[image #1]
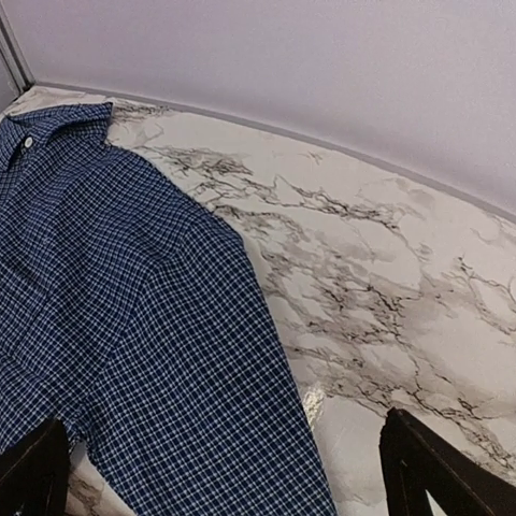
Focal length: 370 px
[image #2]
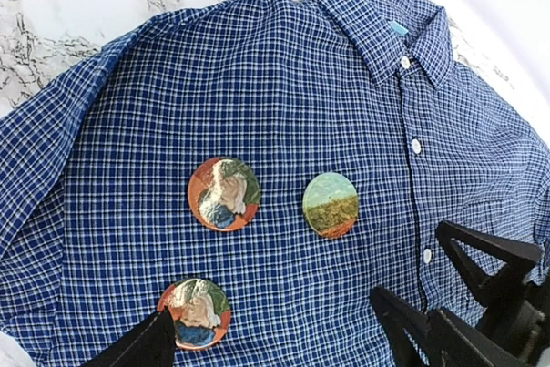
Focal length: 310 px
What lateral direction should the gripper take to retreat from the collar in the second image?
left
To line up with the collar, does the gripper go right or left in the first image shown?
left
